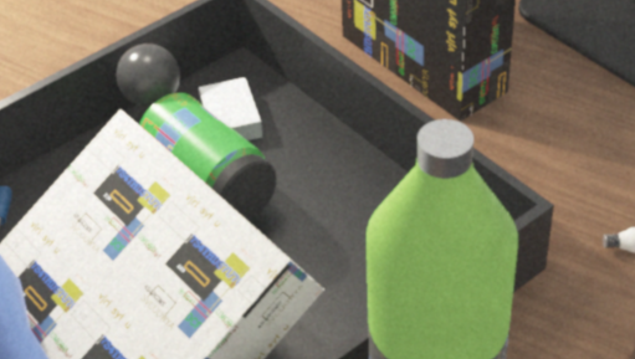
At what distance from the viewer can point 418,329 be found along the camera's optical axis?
28.51 inches

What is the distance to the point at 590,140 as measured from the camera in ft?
3.651

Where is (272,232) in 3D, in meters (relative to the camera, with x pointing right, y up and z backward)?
(-0.037, -0.045, -1.048)

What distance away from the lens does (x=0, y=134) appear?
108.1 centimetres

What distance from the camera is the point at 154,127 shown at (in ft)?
3.482

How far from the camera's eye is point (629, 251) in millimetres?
1019

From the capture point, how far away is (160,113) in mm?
1064

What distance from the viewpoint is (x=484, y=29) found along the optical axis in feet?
3.544

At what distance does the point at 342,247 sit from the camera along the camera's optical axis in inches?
40.65

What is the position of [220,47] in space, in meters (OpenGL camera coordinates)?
(-0.093, 0.127, -1.204)

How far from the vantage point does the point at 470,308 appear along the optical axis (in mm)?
709

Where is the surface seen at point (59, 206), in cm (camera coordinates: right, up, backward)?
(-19.6, -2.1, -95.1)
